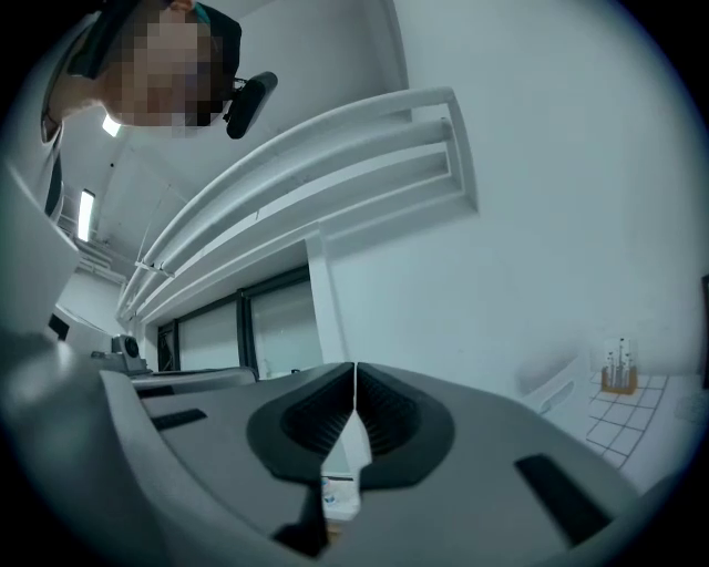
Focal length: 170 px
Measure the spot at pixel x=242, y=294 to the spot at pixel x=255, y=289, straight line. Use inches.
5.9
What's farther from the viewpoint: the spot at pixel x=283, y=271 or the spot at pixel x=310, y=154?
spot at pixel x=283, y=271
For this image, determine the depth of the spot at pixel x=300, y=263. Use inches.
46.2
